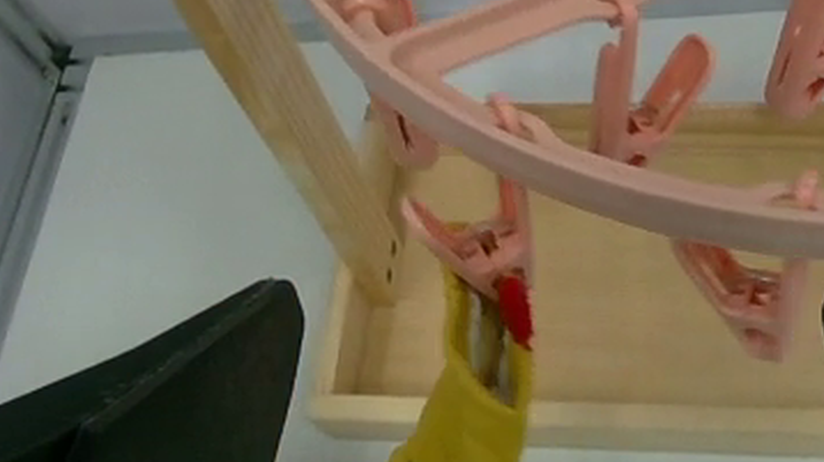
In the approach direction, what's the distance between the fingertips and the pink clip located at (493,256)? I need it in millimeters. 55
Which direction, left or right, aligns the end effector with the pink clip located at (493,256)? left
